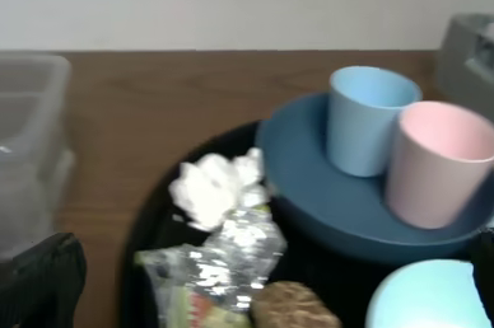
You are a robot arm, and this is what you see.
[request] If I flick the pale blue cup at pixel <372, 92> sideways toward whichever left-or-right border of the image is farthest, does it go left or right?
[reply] Left.
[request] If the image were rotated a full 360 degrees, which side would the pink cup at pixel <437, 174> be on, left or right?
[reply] Right.
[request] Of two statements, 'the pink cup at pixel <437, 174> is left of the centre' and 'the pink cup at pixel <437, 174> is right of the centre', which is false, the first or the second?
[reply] The first.
